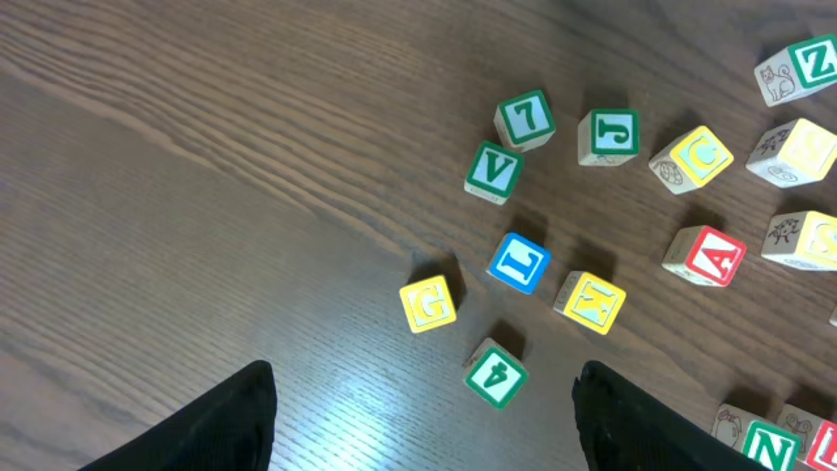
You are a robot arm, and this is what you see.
Question: After turning the picture upside down, would the yellow block at column 425, row 295 end up nearer the bottom edge than the cube at column 798, row 72?
A: yes B: no
Answer: B

Question: If the cube at column 798, row 72 were shoved sideways into the yellow block at column 425, row 295, which side of the cube at column 798, row 72 would take the hit, left or right, as the camera sees it?
A: right B: left
Answer: B

Question: Scanning upward from the bottom edge of the image, which of the cube at column 798, row 72 or the yellow block at column 425, row 295 do you hit last?
A: the yellow block B: the cube
Answer: B

Question: Suppose the yellow block at column 425, row 295 and the cube at column 798, row 72 swapped positions. From the camera's view, which side of the yellow block at column 425, row 295 would the cube at column 798, row 72 sit on, left or right?
A: right B: left
Answer: B

